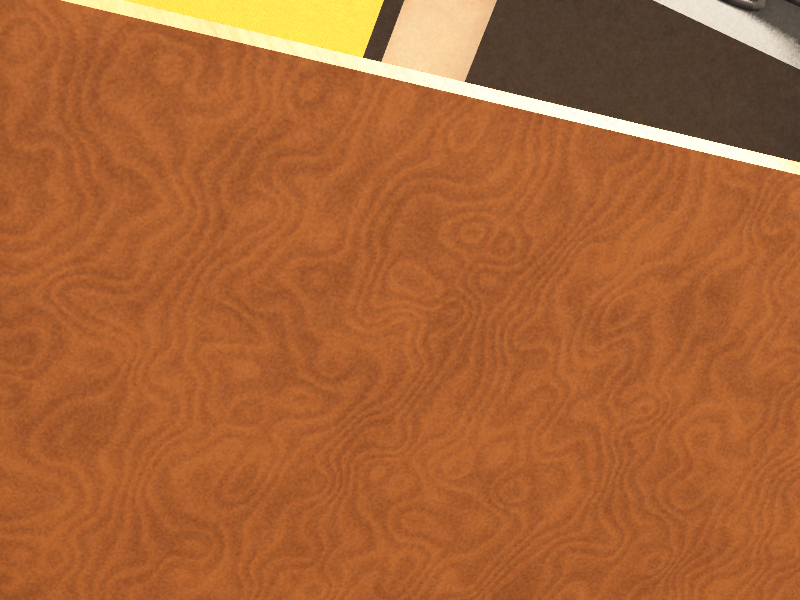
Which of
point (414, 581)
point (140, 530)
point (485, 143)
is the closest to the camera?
point (485, 143)

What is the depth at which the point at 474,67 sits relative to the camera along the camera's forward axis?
3.577ft

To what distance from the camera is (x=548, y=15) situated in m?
1.063

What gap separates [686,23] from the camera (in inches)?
40.64

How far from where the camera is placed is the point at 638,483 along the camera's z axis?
1.051 m

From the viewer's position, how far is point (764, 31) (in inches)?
42.12

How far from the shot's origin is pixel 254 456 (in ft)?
3.150

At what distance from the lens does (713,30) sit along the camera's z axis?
102.7 centimetres

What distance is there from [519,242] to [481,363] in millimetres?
75

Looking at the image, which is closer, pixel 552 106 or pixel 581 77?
pixel 552 106

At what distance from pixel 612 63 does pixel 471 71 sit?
8.9cm

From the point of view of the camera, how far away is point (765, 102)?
1027mm

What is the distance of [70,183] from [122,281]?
61 millimetres

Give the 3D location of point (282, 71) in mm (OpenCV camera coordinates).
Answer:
(-56, -108, 847)

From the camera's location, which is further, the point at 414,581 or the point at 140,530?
the point at 414,581

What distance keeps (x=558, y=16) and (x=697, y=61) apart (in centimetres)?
8.8

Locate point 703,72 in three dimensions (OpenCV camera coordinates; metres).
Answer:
(0.176, -0.132, 1.036)

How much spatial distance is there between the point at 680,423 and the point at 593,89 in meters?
0.205

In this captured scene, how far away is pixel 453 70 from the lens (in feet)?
3.648

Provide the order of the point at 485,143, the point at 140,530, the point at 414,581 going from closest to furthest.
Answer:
the point at 485,143 → the point at 140,530 → the point at 414,581

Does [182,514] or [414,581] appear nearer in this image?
[182,514]

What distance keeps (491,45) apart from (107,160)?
1.045ft

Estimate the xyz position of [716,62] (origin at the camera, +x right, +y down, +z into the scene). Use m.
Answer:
(0.183, -0.137, 1.032)
